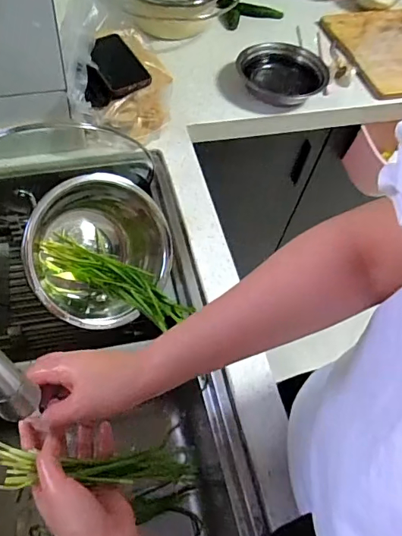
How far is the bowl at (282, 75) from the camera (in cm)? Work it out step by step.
Endpoints: (238, 74), (330, 74)
True size ≈ 18.4 cm
Size in the image = 330 - 238 = 92 px
Focal length ≈ 450 px
Distance = focal length · true size / size in the image = 450 · 18.4 / 92 = 90.0 cm
